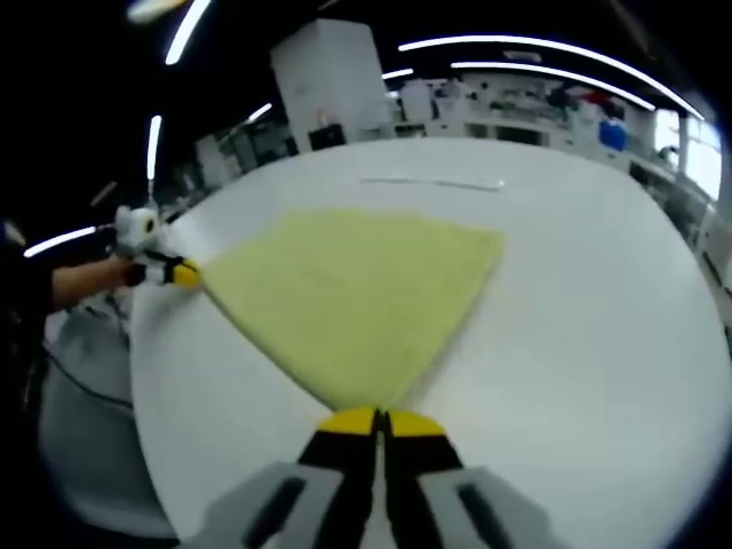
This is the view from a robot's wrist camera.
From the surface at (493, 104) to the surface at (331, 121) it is 254.1 cm.
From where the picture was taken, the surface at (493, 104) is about 252.2 cm away.
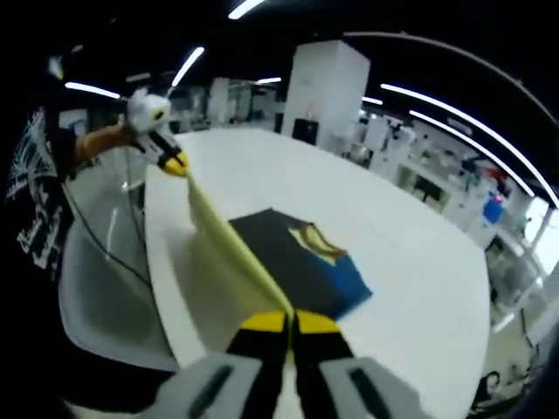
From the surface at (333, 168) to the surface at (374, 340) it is 84.2 cm.
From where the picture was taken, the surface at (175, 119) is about 382.5 cm away.
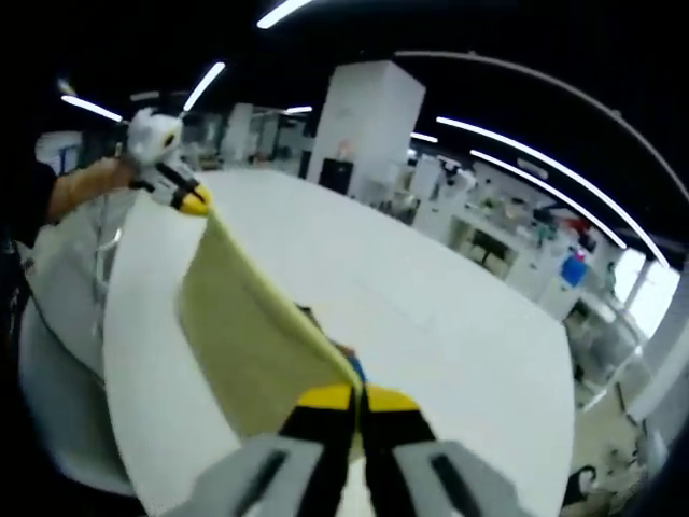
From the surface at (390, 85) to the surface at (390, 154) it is 103.9 cm.
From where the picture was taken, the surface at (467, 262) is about 81.2 cm away.
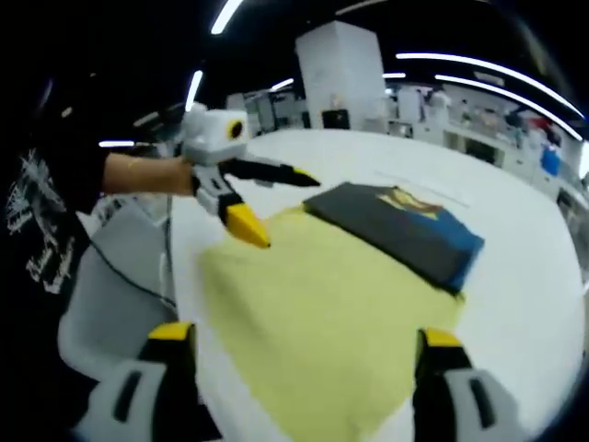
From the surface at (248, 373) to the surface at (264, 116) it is 579.0 cm.
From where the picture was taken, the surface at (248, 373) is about 16.2 cm away.
